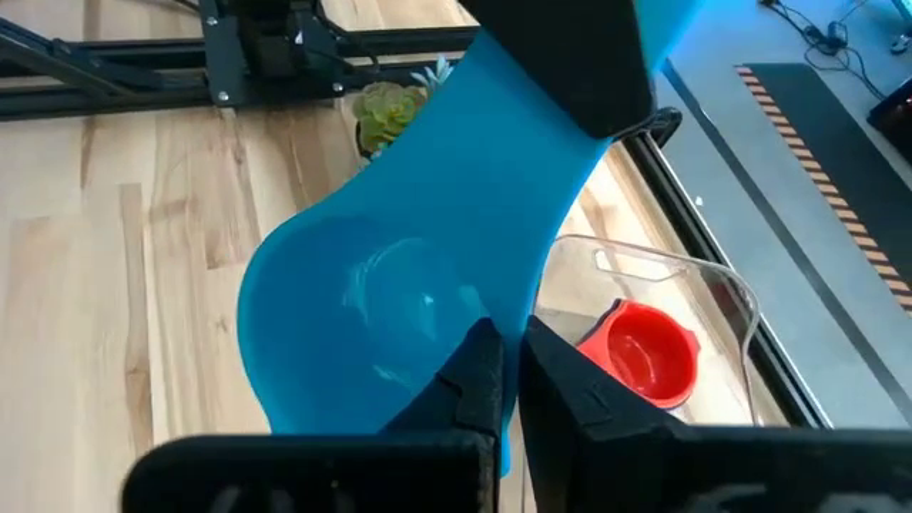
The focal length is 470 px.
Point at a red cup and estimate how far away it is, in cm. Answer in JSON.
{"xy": [641, 346], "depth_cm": 38.4}
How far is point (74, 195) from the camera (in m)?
0.38
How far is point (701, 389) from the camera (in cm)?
41.3
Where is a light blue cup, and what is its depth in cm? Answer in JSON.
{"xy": [385, 254], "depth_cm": 12.4}
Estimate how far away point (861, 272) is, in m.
1.74
